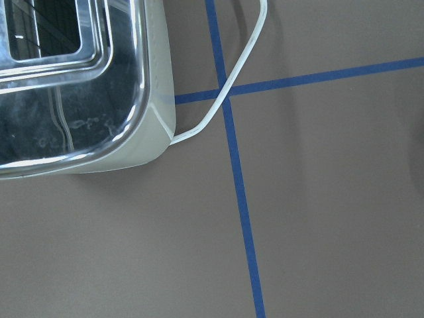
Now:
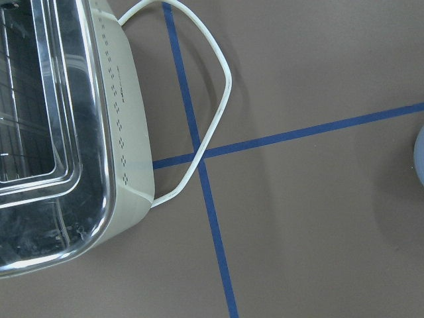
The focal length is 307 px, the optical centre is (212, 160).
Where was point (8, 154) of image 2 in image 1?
[22, 37]
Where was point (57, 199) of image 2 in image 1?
[83, 85]
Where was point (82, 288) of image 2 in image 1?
[92, 227]
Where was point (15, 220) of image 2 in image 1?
[31, 106]
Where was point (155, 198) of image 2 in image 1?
[175, 134]
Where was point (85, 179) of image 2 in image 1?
[116, 64]
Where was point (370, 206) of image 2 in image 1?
[404, 158]
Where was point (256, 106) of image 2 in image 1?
[290, 41]
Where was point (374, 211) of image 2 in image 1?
[409, 164]
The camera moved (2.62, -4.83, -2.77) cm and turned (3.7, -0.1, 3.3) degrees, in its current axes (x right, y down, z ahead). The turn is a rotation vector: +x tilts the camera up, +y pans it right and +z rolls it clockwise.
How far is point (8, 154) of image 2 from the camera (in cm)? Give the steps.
Match in image 1: (22, 37)
Lens distortion: small
Corrected for the turn = (22, 37) rotated by (-3.7, 0.1, -3.3) degrees = (21, 70)
Parallax in y = 70 - 154 = -84 px
Pixels from centre = 70 - 160 = -90 px
Depth = (focal length * move down - pixels from centre * move ahead) / parallax = (307 * (-4.83) - (-90) * (-2.77)) / (-84) = (-1482.81 - 249.3) / (-84) = -1732.11 / (-84) = 20.6 cm
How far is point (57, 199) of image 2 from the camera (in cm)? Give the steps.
Match in image 1: (83, 85)
Lens distortion: small
Corrected for the turn = (83, 85) rotated by (-3.7, 0.1, -3.3) degrees = (82, 113)
Parallax in y = 113 - 199 = -86 px
Pixels from centre = 113 - 160 = -47 px
Depth = (focal length * move down - pixels from centre * move ahead) / parallax = (307 * (-4.83) - (-47) * (-2.77)) / (-86) = (-1482.81 - 130.19) / (-86) = -1613 / (-86) = 18.8 cm
